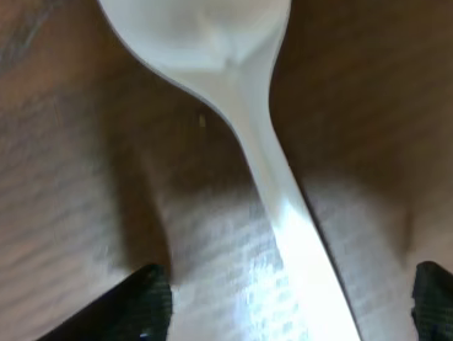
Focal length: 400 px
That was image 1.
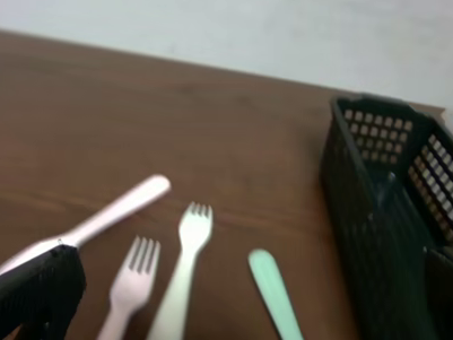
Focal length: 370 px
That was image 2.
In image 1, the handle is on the right.
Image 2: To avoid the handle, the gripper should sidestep right.
